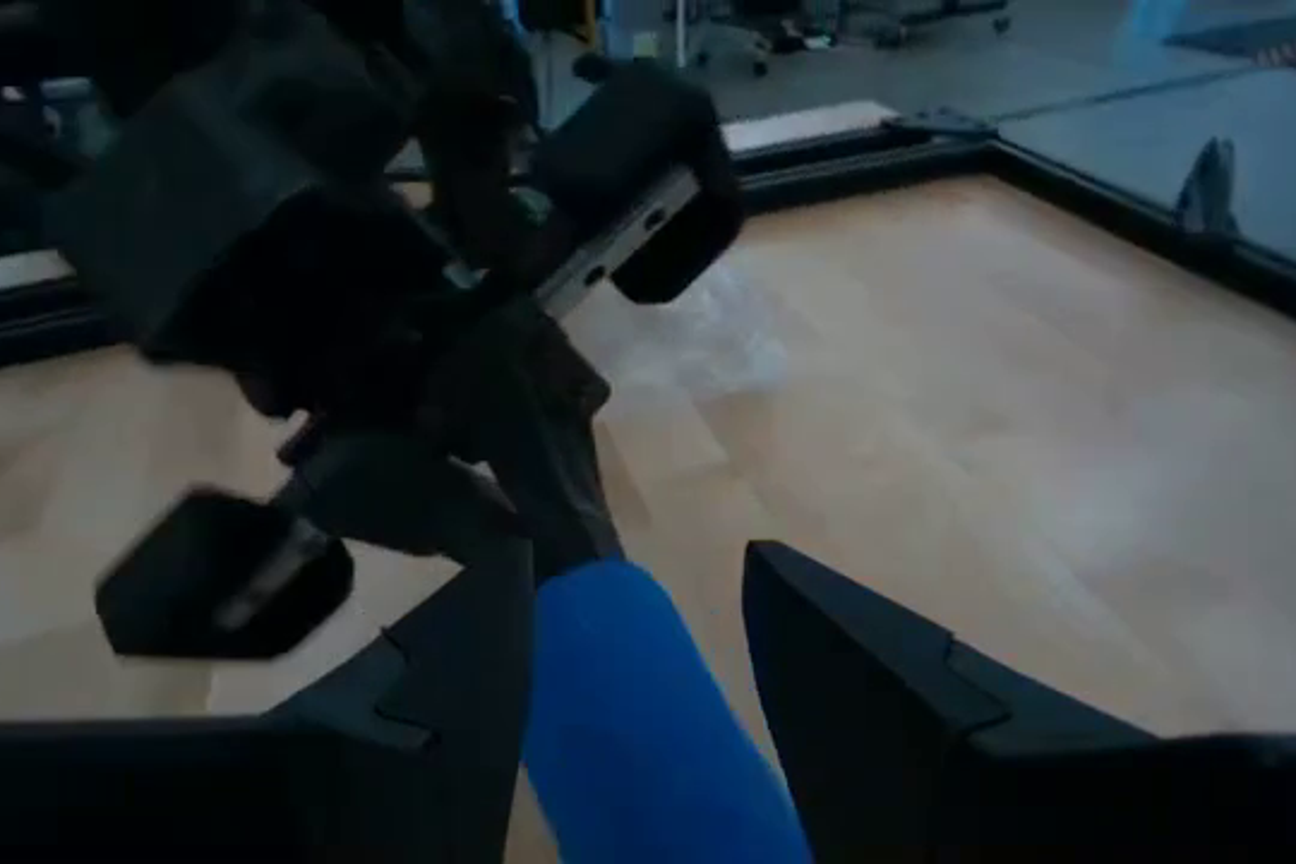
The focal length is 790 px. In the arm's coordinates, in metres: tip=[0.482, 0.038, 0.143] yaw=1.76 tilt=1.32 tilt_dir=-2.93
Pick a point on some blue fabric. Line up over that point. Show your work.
Blue fabric: pixel (661, 790)
Where the gripper would land: (651, 752)
Offset right in the picture: about 0.001 m
Offset up in the picture: about -0.005 m
Picture right, in the arm's axes = (cos(yaw), sin(yaw)) = (cos(1.76), sin(1.76)) = (-0.188, 0.982)
Picture up, in the arm's axes = (-sin(yaw), cos(yaw)) = (-0.982, -0.188)
Move = offset right * picture right + offset up * picture up = 0.001 * (-0.188, 0.982) + (-0.005) * (-0.982, -0.188) = (0.005, 0.002) m
Goal = tip + move = (0.482, 0.038) + (0.005, 0.002) = (0.487, 0.040) m
Distance to move = sqrt(0.005^2 + 0.002^2) = 0.005 m
Already lined up (within 0.02 m)? 0.005 < 0.02, so yes
